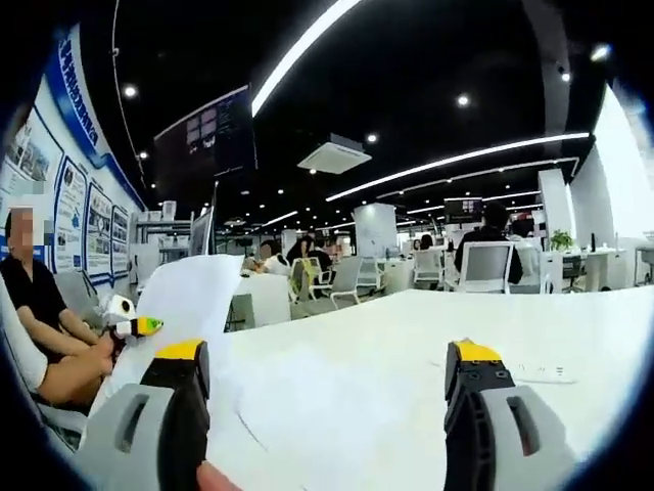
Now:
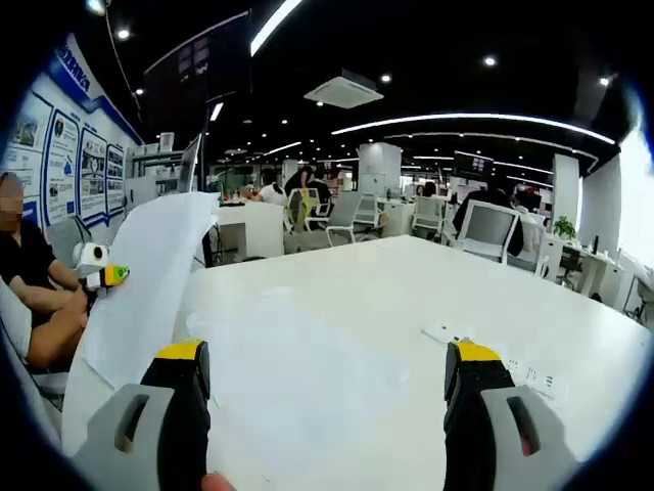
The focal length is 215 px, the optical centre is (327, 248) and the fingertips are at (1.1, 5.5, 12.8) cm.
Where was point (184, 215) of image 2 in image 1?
[214, 274]
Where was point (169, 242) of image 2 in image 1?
[201, 299]
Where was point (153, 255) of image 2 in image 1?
[186, 310]
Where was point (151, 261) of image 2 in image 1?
[186, 316]
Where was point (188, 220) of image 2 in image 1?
[218, 279]
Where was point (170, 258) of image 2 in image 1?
[205, 314]
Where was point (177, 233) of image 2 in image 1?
[208, 291]
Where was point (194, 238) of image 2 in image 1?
[227, 296]
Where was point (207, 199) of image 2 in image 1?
[235, 261]
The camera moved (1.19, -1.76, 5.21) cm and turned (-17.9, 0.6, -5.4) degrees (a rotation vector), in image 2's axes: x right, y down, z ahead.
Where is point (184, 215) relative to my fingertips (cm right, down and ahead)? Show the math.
In image 1: (214, 274)
Lens distortion: too large to triangulate
Depth by eye ≈ 24.8 cm
Right of the camera ≈ -19.8 cm
Down from the camera ≈ -4.6 cm
From the fingertips = (right, down, depth) − fingertips = (-19.8, -4.6, 24.8) − (1.1, 5.5, 12.8) = (-20.9, -10.1, 12.0) cm
Would the fingertips close on that exact spot? no
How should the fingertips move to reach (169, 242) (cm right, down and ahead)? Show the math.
In image 1: (201, 299)
Lens distortion: too large to triangulate
Depth by eye ≈ 22.6 cm
Right of the camera ≈ -20.7 cm
Down from the camera ≈ -0.7 cm
From the fingertips = (right, down, depth) − fingertips = (-20.7, -0.7, 22.6) − (1.1, 5.5, 12.8) = (-21.8, -6.2, 9.8) cm
Would the fingertips close on that exact spot? no
